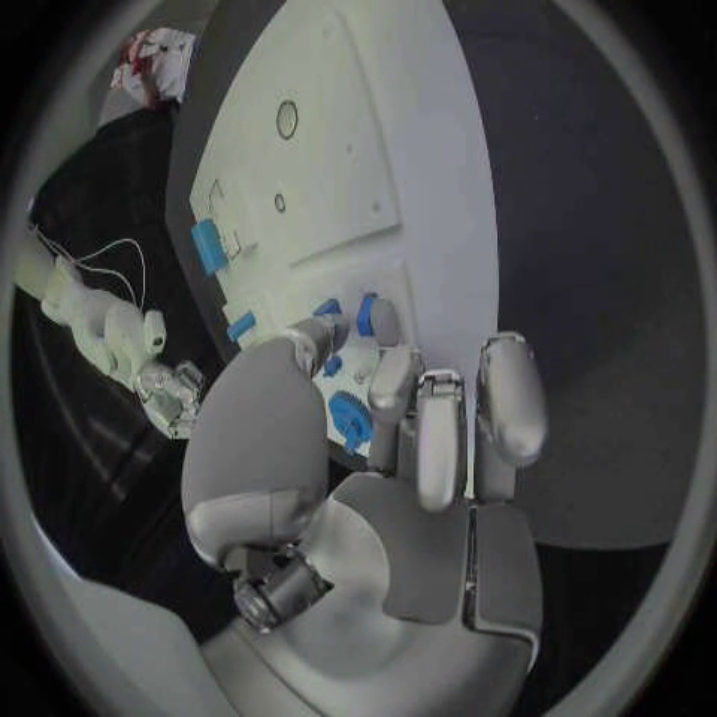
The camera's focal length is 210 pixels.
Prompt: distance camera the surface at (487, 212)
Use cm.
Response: 8.0

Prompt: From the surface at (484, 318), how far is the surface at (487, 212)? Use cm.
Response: 4.9

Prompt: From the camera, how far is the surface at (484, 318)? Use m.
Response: 0.107

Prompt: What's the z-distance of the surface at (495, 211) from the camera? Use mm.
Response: 78

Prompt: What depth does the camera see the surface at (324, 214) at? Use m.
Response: 0.119

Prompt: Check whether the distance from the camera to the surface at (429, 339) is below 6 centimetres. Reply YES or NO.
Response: NO

